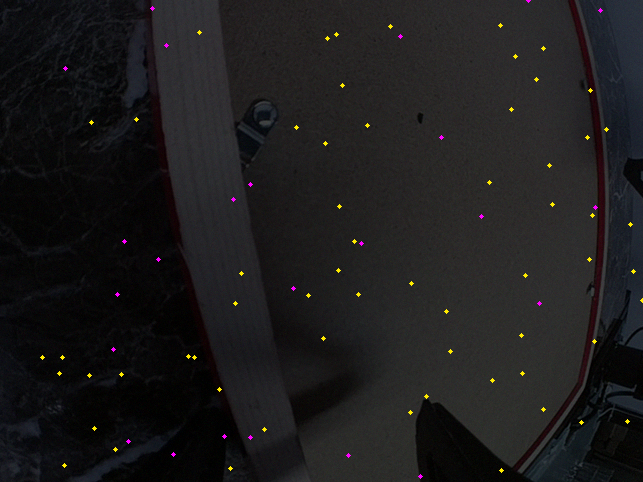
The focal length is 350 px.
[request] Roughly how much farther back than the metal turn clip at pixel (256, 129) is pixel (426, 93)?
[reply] Relative to the metal turn clip at pixel (256, 129), pixel (426, 93) is further back by 26 mm.
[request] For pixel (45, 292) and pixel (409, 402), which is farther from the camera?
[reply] Comparing pixel (409, 402) and pixel (45, 292), the more distant object is pixel (409, 402).
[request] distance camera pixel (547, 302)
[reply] The distance between the camera and pixel (547, 302) comes out to 188 mm.
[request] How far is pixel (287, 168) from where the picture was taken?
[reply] The distance from the camera to pixel (287, 168) is 92 mm.
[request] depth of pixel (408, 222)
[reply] In camera coordinates, pixel (408, 222) has a depth of 116 mm.
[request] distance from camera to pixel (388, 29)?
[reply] Pixel (388, 29) appears at a camera distance of 102 mm.
